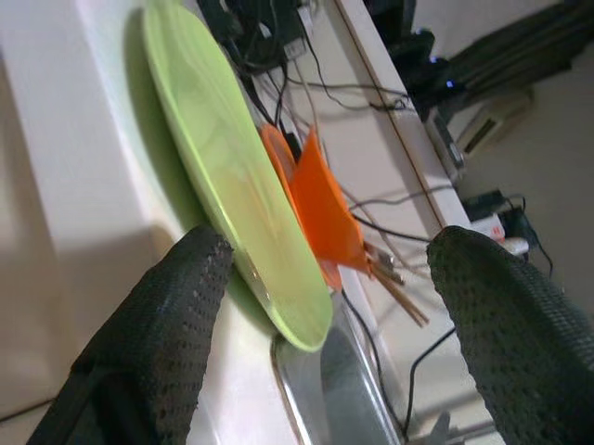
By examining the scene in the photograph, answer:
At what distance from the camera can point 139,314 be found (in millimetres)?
65

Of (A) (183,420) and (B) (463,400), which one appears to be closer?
(A) (183,420)

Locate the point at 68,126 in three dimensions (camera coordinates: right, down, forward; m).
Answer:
(-0.083, -0.035, 0.134)

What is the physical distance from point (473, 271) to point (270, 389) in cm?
12.2

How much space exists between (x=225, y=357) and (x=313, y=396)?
3.64 inches

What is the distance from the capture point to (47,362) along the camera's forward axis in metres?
0.133

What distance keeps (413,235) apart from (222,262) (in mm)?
589

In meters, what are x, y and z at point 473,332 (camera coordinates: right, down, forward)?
(0.038, 0.024, 0.082)

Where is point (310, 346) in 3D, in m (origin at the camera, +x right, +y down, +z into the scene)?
(0.006, 0.068, 0.209)

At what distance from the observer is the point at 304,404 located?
0.193 meters

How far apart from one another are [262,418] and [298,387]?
0.146ft

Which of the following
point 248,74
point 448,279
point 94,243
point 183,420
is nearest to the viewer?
point 183,420

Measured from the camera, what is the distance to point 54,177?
132mm

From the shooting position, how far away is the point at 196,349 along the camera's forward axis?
0.254 feet

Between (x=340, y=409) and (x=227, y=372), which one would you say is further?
(x=340, y=409)

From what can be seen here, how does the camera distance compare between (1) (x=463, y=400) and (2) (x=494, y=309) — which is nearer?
(2) (x=494, y=309)

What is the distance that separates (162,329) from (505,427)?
0.066m

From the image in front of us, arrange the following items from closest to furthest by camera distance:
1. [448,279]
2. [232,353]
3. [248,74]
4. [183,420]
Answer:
1. [183,420]
2. [448,279]
3. [232,353]
4. [248,74]

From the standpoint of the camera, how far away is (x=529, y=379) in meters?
0.064

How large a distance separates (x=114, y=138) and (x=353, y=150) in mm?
585

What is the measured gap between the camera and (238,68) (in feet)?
1.641

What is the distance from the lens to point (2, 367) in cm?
13.8

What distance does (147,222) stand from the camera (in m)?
0.126
